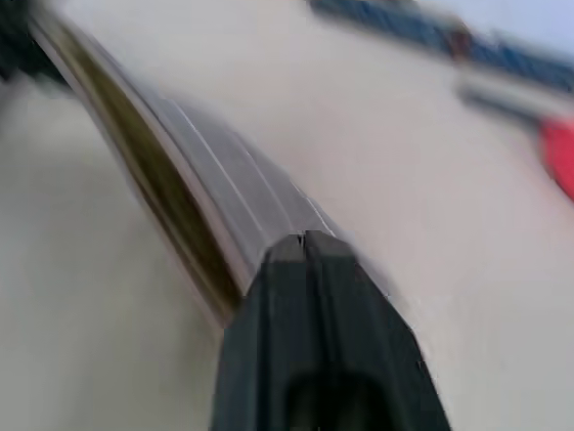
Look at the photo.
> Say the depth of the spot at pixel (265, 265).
Close to 7.3cm.
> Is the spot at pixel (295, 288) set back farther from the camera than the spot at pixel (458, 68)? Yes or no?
no
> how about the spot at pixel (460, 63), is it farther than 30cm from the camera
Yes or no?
yes
